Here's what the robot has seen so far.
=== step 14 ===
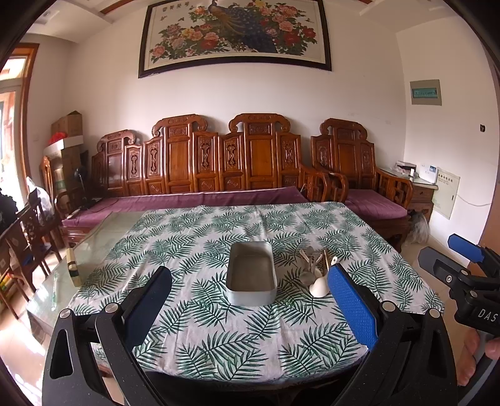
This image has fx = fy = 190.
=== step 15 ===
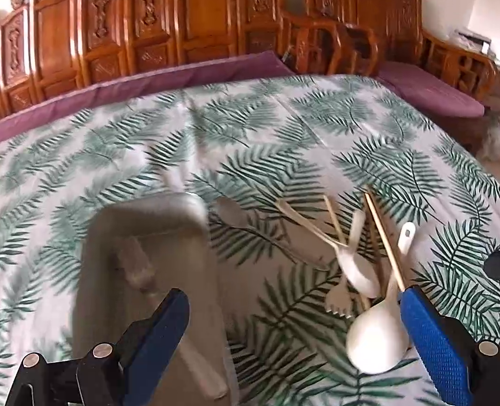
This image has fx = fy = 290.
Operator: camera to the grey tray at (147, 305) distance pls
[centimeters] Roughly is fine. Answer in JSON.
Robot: {"value_cm": 24}
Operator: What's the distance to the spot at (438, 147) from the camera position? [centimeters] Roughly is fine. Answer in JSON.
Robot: {"value_cm": 43}
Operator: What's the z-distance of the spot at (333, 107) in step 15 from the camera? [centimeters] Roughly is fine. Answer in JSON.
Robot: {"value_cm": 52}
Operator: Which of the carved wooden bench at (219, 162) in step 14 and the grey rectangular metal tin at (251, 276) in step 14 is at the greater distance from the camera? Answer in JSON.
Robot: {"value": "carved wooden bench"}
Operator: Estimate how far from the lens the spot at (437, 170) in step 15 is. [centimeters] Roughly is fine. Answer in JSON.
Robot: {"value_cm": 38}
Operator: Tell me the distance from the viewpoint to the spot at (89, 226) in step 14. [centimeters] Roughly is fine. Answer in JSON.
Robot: {"value_cm": 105}
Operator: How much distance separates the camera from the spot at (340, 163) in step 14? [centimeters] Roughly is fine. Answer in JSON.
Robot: {"value_cm": 155}
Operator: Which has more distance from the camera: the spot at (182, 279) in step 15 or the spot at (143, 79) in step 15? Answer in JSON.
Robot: {"value": "spot at (143, 79) in step 15"}
